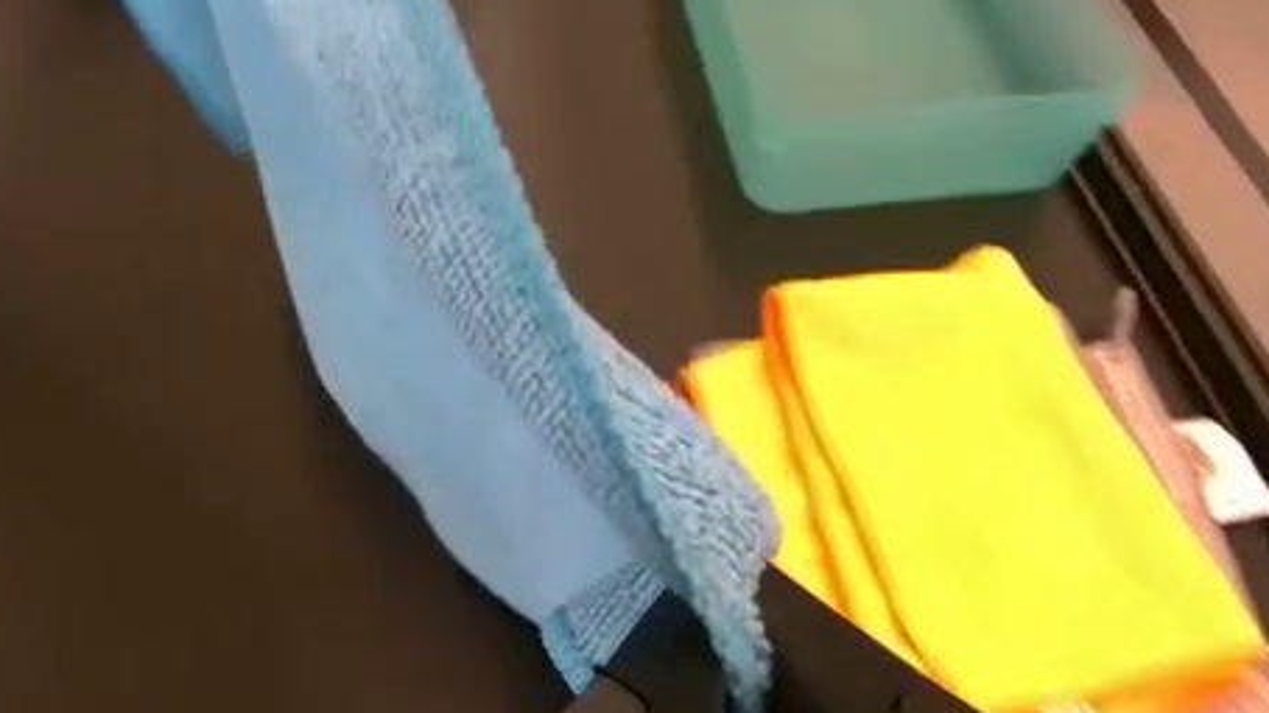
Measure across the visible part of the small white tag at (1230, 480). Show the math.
Physical span ≈ 4.6 cm
Edge pixels: (1200, 420), (1249, 518)
Span in the image = √((1249 − 1200)² + (518 − 420)²) = 110 px
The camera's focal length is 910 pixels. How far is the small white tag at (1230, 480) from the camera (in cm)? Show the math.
Distance from the camera = focal length × physical span / span in the image = 910 × 4.6 / 110 = 38.1 cm
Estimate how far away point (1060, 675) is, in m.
0.310
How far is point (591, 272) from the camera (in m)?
0.423
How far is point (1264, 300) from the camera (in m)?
1.556
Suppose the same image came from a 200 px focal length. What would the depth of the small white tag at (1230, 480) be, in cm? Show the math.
Distance from the camera = focal length × physical span / span in the image = 200 × 4.6 / 110 = 8.4 cm
